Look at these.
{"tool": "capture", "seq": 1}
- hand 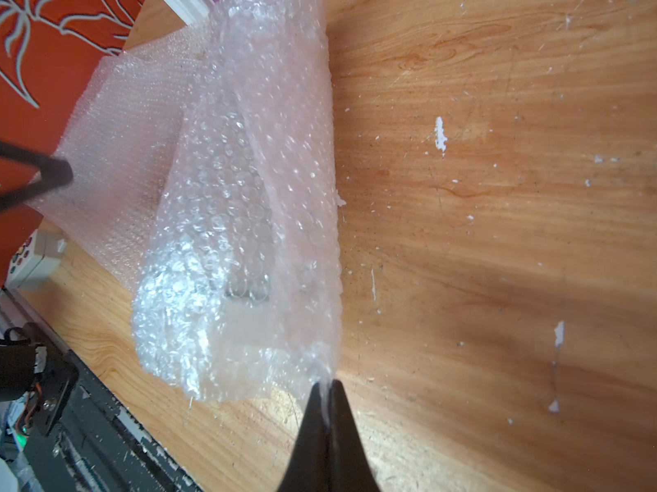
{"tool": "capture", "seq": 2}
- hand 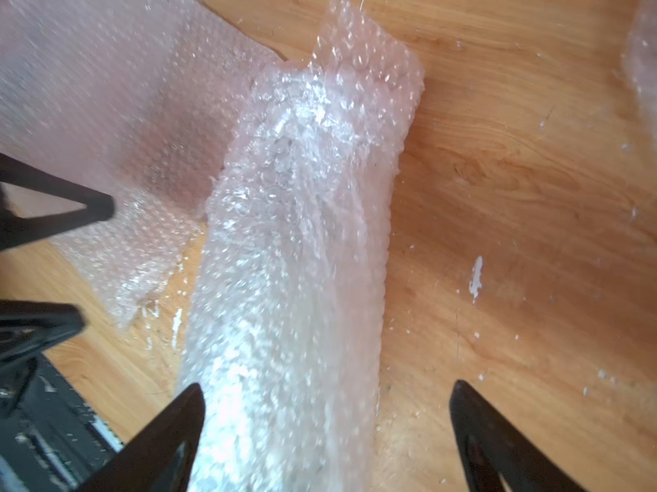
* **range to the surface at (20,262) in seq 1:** 444mm.
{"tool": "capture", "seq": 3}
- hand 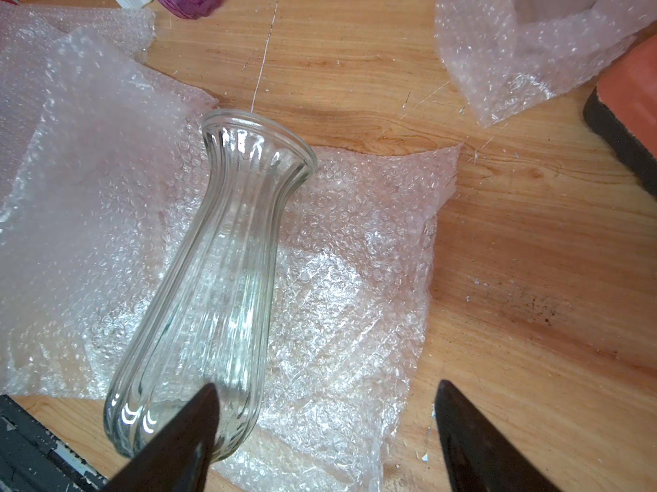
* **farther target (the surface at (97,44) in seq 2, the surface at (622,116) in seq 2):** The surface at (97,44) in seq 2.
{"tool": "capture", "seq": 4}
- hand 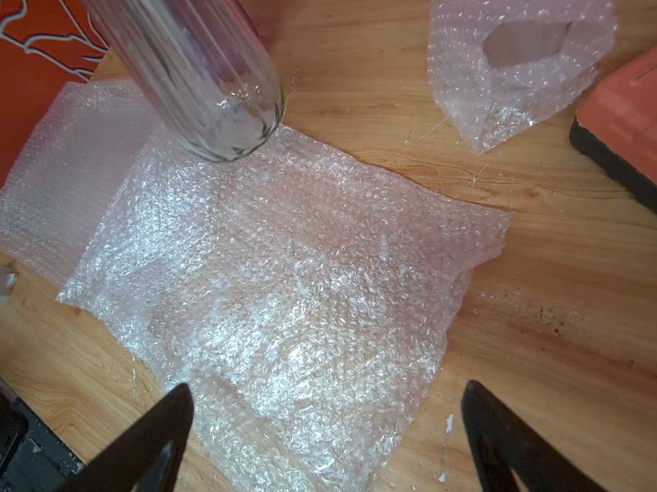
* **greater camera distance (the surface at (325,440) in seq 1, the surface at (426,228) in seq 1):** The surface at (426,228) in seq 1.
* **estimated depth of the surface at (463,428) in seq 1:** 153mm.
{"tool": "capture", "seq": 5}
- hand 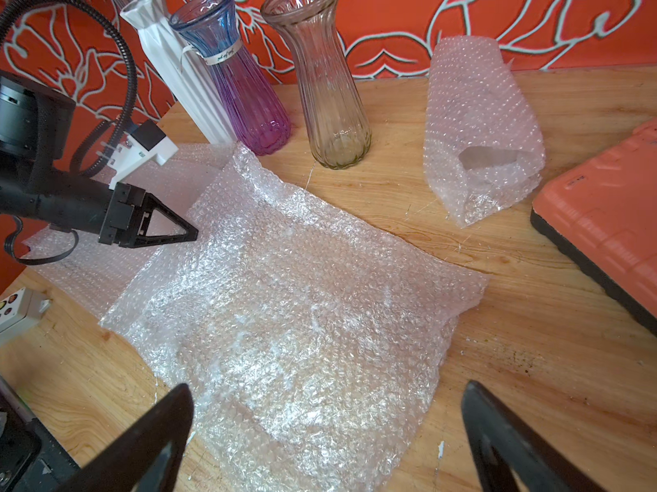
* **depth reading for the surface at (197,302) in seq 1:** 115mm.
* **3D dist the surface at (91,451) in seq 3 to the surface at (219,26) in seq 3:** 471mm.
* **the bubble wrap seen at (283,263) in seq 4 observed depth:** 297mm.
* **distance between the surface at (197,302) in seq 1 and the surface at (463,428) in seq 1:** 152mm.
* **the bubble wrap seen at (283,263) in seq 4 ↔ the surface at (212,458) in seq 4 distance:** 180mm.
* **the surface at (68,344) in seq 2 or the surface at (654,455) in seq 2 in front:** The surface at (654,455) in seq 2.
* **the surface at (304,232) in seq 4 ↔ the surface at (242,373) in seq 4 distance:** 145mm.
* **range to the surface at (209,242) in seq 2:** 165mm.
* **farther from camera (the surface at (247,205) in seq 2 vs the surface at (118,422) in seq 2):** The surface at (118,422) in seq 2.
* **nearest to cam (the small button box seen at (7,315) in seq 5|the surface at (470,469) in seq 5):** The surface at (470,469) in seq 5.
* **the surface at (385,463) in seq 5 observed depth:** 247mm.
